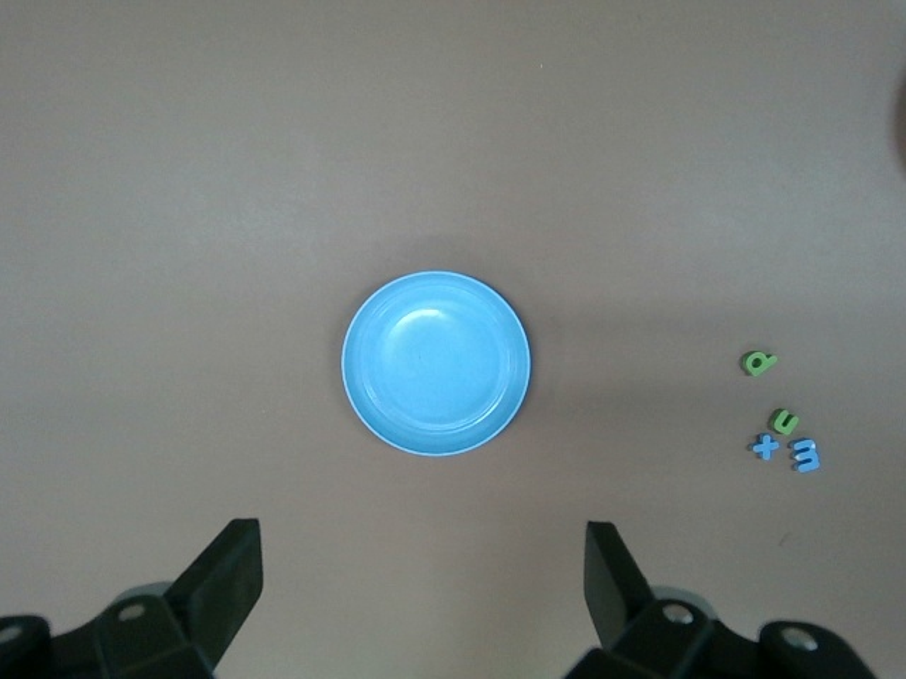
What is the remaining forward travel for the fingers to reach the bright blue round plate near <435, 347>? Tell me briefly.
440 mm along the approach axis.
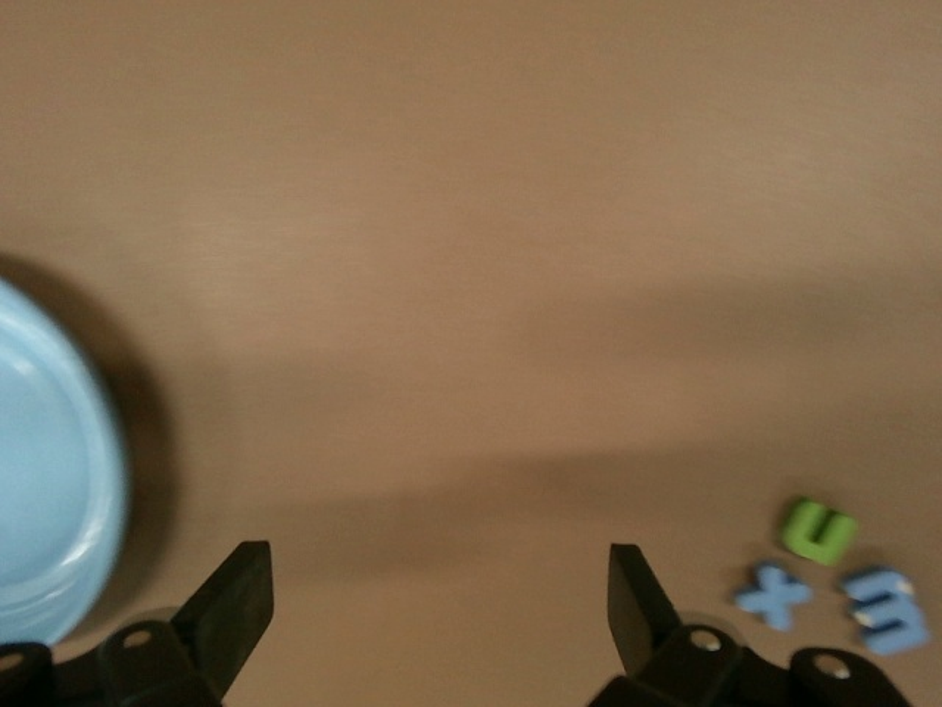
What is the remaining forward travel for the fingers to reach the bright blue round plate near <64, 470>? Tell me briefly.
98 mm along the approach axis.
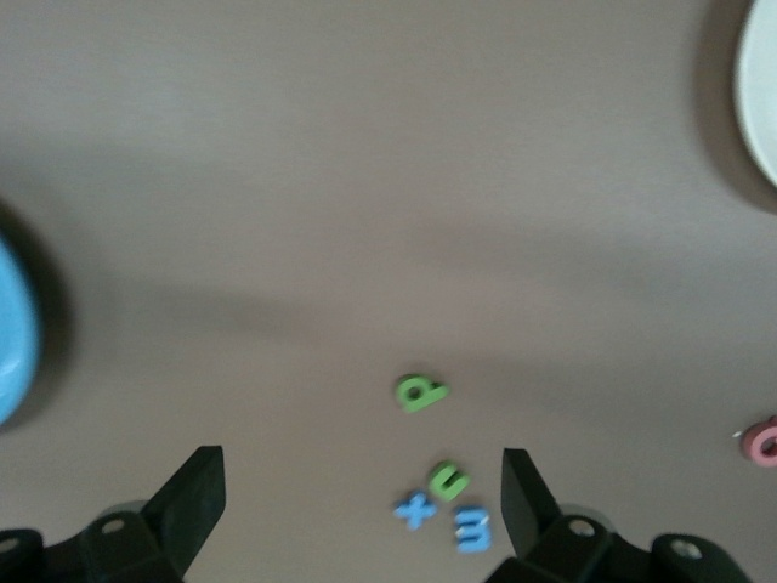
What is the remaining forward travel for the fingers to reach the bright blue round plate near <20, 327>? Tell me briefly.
145 mm along the approach axis.
